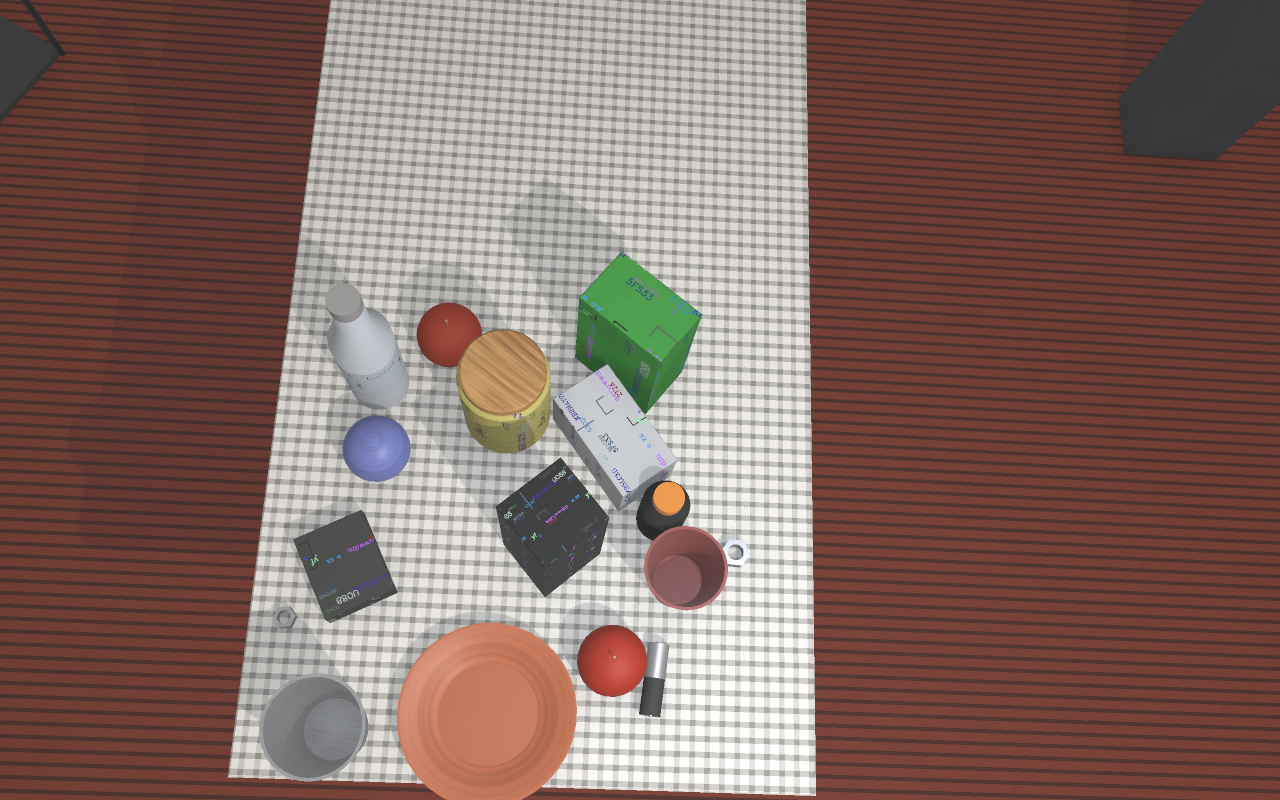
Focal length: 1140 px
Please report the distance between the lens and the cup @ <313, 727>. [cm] The camera is 109.3 cm from the cup @ <313, 727>.
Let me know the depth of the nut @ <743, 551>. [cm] The camera is 116.6 cm from the nut @ <743, 551>.
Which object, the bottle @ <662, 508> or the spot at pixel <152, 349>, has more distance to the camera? The spot at pixel <152, 349> is deeper.
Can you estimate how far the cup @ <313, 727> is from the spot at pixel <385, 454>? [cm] About 26.8 cm.
